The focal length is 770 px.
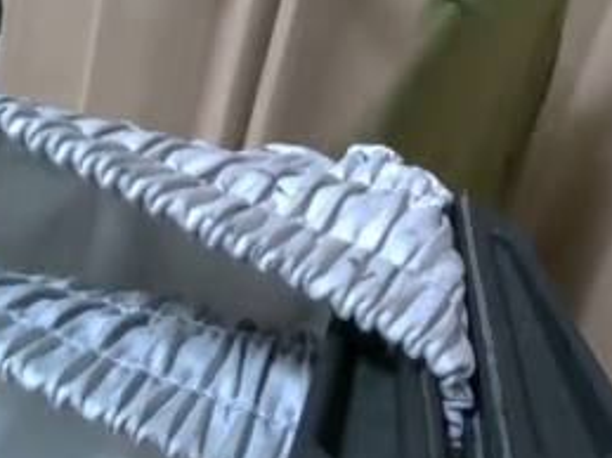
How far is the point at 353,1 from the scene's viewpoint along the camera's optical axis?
0.67 meters

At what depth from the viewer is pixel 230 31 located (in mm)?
756

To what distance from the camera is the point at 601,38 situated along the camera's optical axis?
0.59 m

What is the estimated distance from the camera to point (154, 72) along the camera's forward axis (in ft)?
2.53

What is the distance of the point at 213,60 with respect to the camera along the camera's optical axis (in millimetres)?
769

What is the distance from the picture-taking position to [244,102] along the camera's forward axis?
30.45 inches

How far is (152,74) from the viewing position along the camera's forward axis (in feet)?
2.53

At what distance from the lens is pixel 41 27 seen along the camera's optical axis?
0.88 m

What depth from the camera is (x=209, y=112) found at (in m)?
0.79

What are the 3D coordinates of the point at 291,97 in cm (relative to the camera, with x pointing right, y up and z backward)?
(-1.1, 12.2, -72.6)
